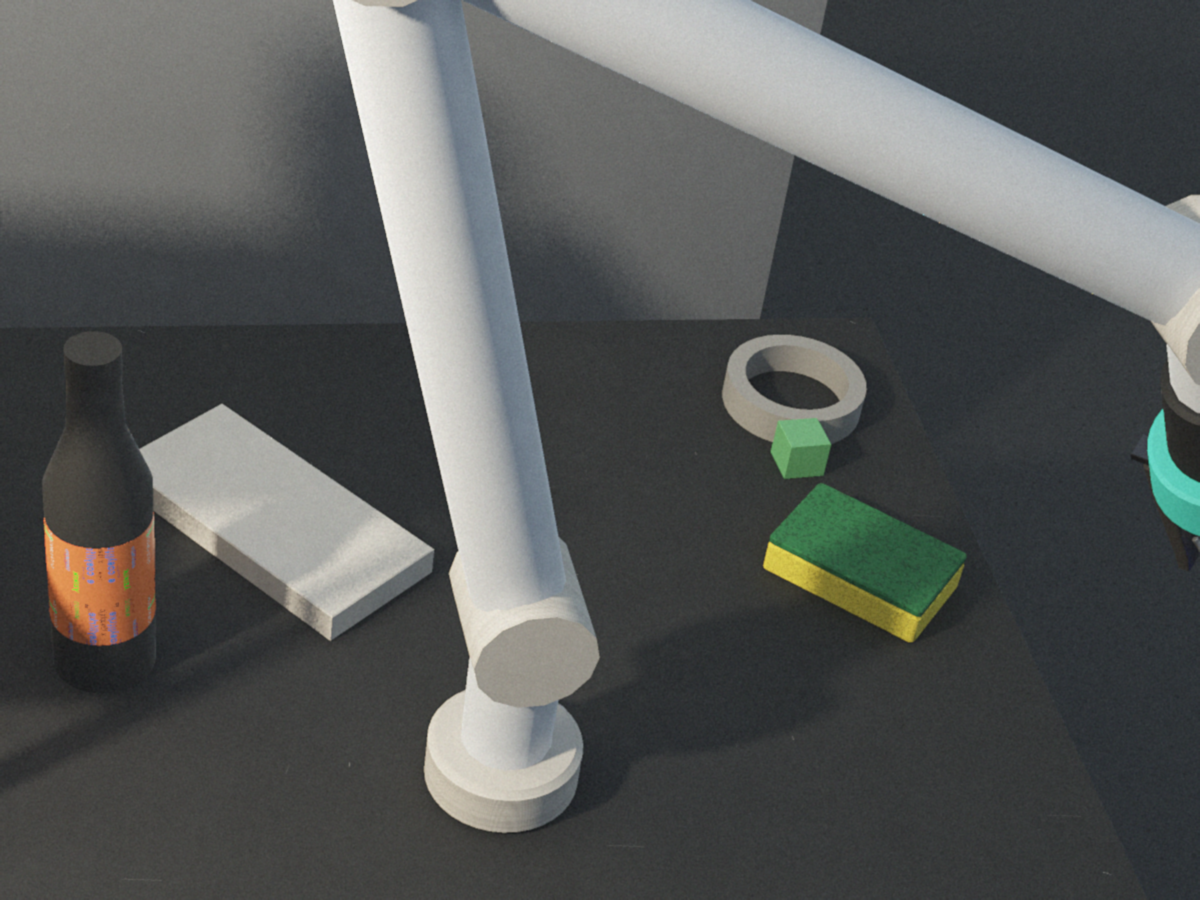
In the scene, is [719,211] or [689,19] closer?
[689,19]

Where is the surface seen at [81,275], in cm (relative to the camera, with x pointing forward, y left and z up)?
(177.1, 44.1, 14.8)

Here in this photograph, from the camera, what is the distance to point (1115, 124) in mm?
3166

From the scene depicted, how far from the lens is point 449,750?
1173 mm

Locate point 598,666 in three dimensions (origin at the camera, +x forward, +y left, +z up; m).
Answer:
(1.287, 0.001, -0.134)

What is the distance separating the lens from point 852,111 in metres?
0.903

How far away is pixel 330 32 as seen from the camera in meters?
1.667

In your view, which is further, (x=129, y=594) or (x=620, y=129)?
(x=620, y=129)

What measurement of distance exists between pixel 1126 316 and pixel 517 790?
1808 millimetres

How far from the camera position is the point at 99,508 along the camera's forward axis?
1.132m

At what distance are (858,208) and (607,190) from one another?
1135 millimetres

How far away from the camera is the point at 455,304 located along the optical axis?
37.32 inches

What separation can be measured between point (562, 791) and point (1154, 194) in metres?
2.098

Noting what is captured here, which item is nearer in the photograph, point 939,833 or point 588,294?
point 939,833

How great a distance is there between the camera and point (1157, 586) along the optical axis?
234.6cm

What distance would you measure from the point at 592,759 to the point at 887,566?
25.0cm

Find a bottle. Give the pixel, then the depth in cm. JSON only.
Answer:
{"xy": [99, 529], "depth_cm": 113.9}

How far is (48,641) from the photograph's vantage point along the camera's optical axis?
4.090ft
